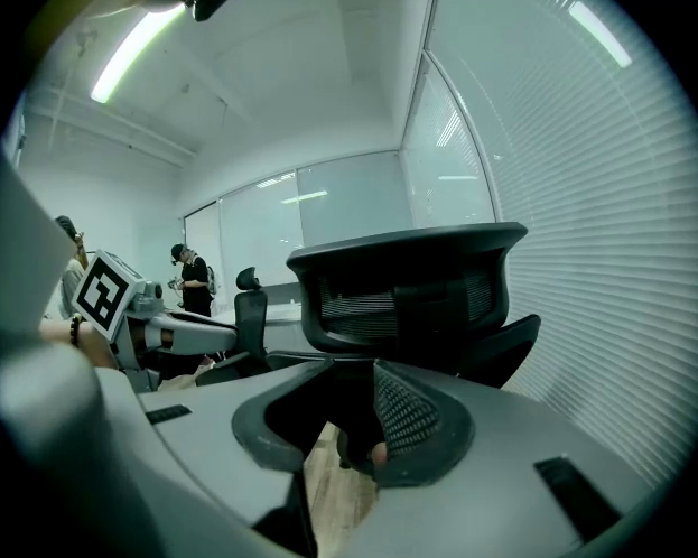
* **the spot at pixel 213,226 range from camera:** 2.19 meters
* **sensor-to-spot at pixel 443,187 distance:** 0.97 meters
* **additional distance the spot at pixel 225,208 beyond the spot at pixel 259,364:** 1.01 meters
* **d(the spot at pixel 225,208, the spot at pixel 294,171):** 1.21 meters
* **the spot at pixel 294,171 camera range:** 1.91 meters
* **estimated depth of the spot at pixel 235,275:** 2.14 meters
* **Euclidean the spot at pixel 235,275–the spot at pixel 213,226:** 0.93 meters
